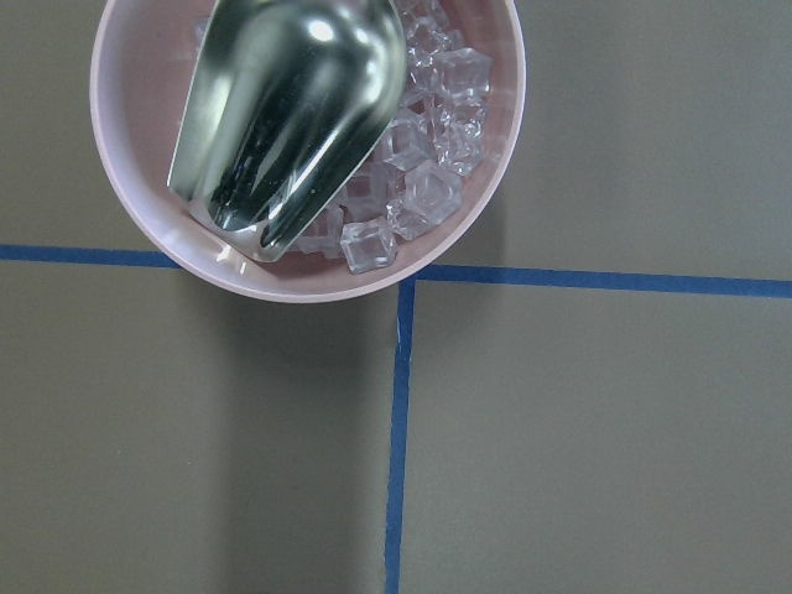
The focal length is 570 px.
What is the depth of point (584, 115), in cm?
34.4
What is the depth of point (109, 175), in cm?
26.6
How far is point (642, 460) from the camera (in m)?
0.343
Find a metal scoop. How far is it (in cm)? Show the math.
Position in the image: (298, 86)
Edge pixels: (188, 96), (375, 143)
Apparent span = sqrt((375 - 188)**2 + (143 - 96)**2) = 193 px
Physical span ~ 9.3 cm
Depth = focal length * physical span / apparent span = 570 * 9.3 / 193 = 27.5 cm
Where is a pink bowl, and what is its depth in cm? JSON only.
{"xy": [144, 48], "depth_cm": 28.9}
